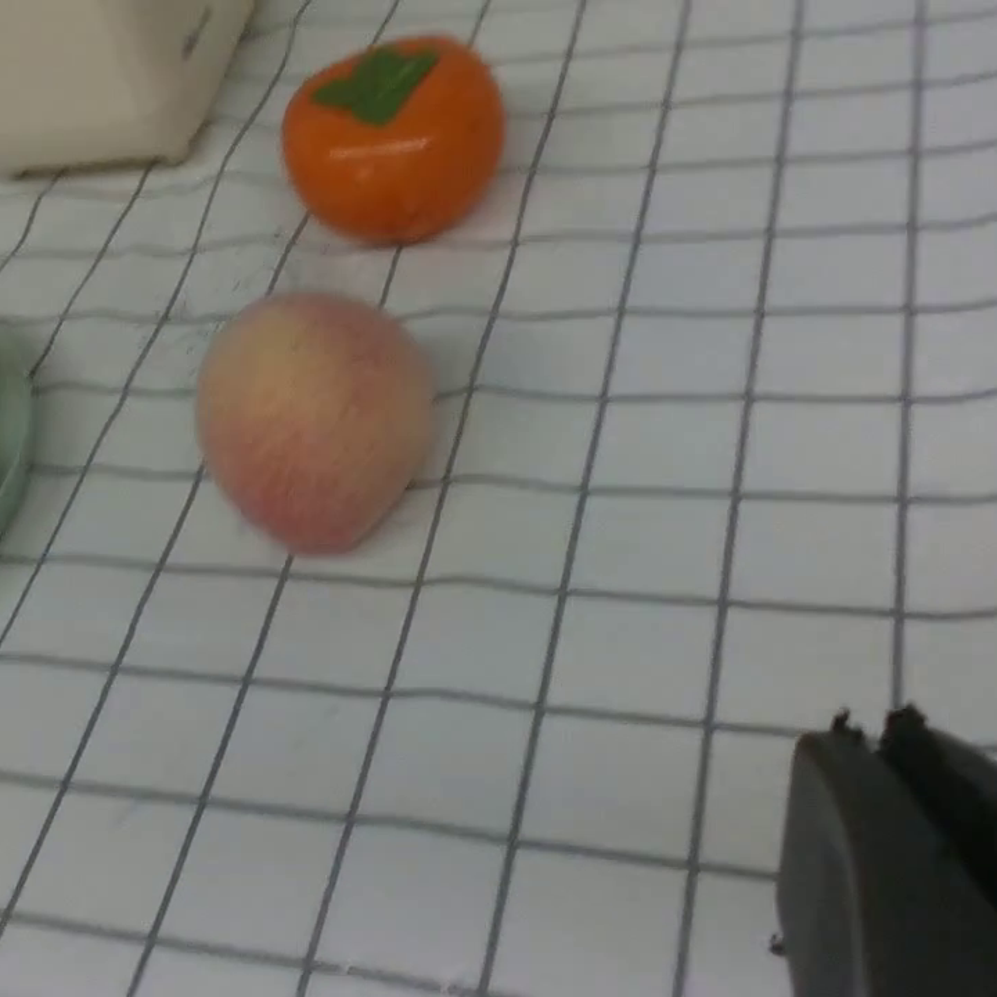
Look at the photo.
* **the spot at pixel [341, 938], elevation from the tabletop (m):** 0.000
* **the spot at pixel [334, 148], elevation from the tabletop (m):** 0.053
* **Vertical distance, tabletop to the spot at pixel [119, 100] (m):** 0.050
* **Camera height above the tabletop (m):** 0.320
